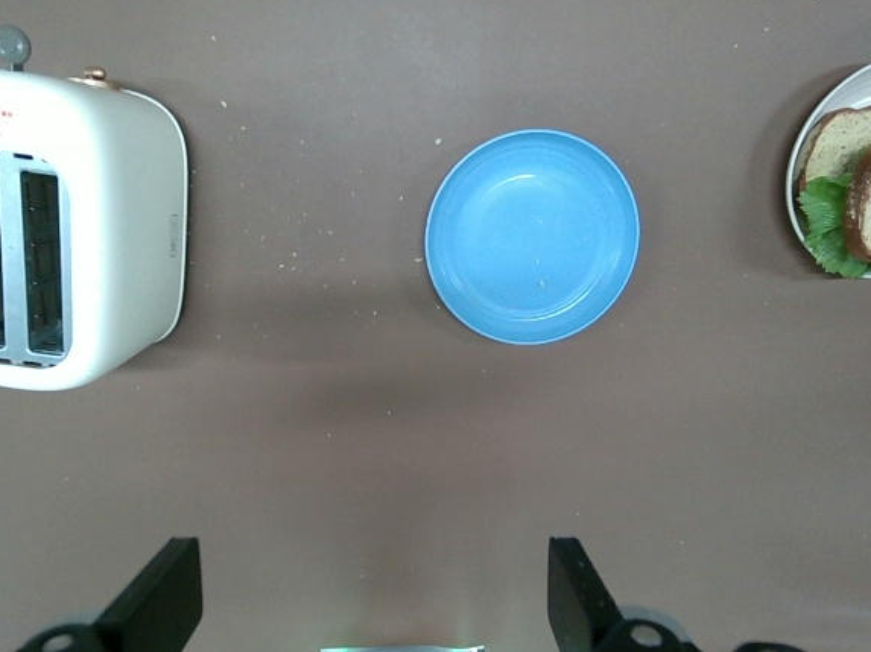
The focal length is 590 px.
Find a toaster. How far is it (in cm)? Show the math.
Pixel: (55, 187)
Edges: (55, 78), (55, 389)
Size in the image = 389 - 78 = 311 px
Actual size ~ 21.6 cm
Distance from the camera = focal length * actual size / size in the image = 590 * 21.6 / 311 = 41.0 cm
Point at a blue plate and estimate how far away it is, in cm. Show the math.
Pixel: (532, 228)
Edges: (454, 314), (609, 160)
Size in the image = sqrt((609 - 454)**2 + (314 - 160)**2) = 218 px
Actual size ~ 19.8 cm
Distance from the camera = focal length * actual size / size in the image = 590 * 19.8 / 218 = 53.6 cm
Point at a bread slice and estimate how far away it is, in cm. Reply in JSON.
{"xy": [870, 210], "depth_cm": 49.3}
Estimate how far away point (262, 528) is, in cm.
64.9
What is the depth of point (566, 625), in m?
0.133
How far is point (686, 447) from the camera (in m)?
0.627
